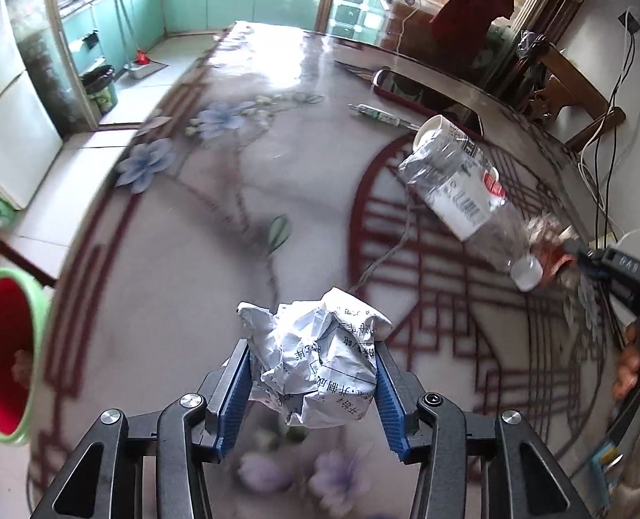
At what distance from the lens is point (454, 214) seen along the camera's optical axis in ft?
0.736

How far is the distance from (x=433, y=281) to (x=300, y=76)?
29.4cm

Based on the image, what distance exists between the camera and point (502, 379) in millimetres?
195

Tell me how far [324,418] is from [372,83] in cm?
38.6

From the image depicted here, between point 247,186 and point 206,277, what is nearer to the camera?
point 206,277

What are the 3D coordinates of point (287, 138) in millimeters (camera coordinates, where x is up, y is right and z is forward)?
(118, -30, 255)

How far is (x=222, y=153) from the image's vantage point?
0.768 ft

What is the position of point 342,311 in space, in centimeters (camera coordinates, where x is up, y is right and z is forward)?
(-2.1, 0.9, 11.0)

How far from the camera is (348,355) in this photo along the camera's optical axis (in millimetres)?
99

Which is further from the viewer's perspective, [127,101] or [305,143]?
[127,101]

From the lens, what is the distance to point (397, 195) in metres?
0.250

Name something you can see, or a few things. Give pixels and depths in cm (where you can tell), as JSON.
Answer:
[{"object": "wrapper", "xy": [553, 249]}, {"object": "squashed paper cup", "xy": [438, 130], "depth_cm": 23.7}, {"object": "crumpled white paper ball", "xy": [319, 337], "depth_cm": 10.2}, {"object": "red-cased phone", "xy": [425, 89], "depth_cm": 34.3}, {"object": "pen", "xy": [379, 116], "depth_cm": 29.1}, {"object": "crushed clear plastic bottle", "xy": [461, 199]}]

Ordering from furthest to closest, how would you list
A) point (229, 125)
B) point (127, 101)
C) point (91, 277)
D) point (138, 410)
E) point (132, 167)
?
point (127, 101) → point (229, 125) → point (132, 167) → point (91, 277) → point (138, 410)

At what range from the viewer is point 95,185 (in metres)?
0.989

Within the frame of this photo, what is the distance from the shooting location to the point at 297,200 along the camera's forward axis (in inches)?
8.92

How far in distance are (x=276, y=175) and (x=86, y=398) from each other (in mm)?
238

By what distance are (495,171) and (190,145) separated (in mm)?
311

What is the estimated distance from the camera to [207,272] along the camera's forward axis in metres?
0.188
